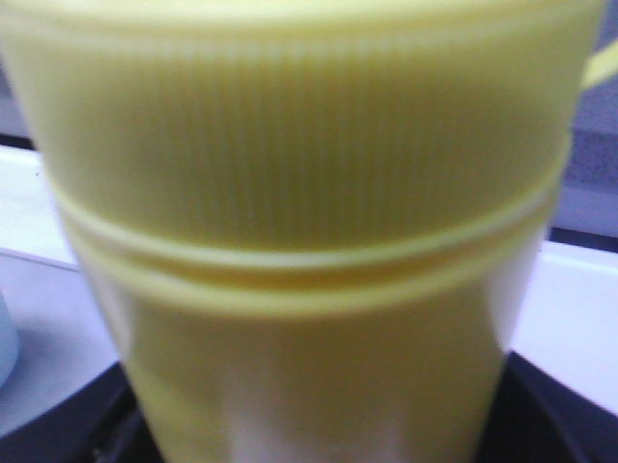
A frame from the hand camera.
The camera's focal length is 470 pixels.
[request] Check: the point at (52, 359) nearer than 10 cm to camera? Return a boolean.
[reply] False
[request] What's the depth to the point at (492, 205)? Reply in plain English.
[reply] 8.1 cm.
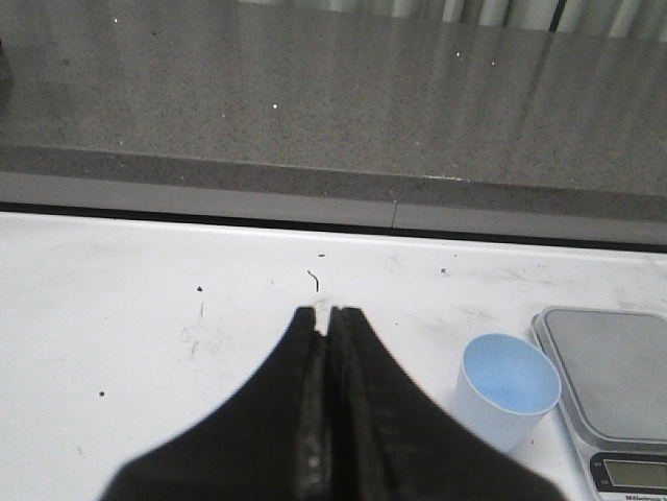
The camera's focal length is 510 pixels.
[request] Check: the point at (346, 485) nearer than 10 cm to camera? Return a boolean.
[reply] True
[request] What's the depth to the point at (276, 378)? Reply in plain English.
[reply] 8.4 cm.
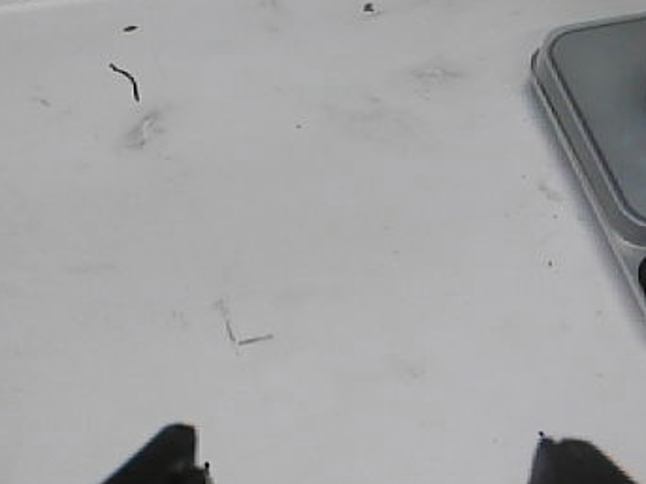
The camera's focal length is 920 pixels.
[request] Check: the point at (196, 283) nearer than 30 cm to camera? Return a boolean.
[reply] False
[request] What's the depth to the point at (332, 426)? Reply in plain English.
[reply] 42.0 cm.
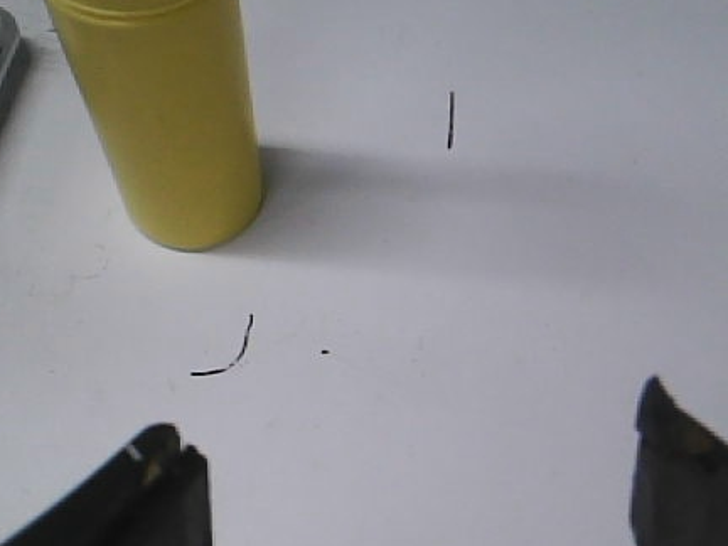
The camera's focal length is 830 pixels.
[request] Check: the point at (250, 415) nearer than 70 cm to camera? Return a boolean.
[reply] True
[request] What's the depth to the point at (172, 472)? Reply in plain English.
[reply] 10.3 cm.
